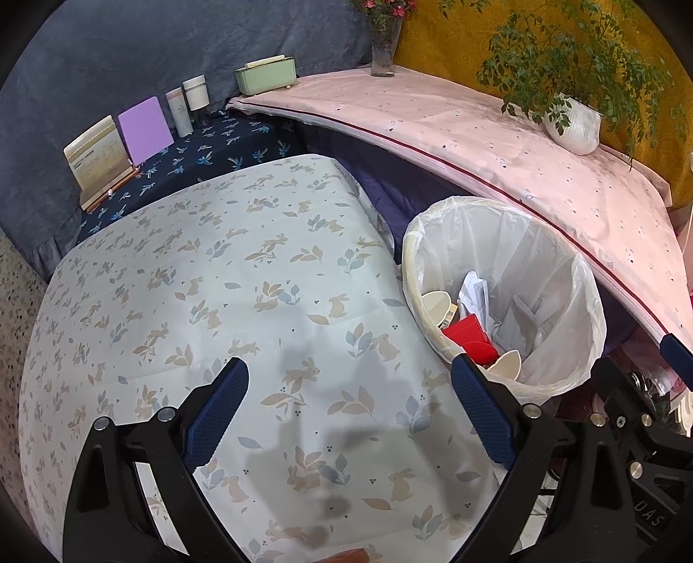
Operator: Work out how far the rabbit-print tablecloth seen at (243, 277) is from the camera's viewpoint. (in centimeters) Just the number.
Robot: 26.3
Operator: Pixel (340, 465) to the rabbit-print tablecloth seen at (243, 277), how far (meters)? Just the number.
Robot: 0.200
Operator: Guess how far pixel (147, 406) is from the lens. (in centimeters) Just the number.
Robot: 17.6
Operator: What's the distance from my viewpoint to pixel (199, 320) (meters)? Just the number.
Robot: 0.233
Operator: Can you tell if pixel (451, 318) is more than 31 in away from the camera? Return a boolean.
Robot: False
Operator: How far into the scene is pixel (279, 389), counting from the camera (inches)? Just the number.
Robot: 7.5
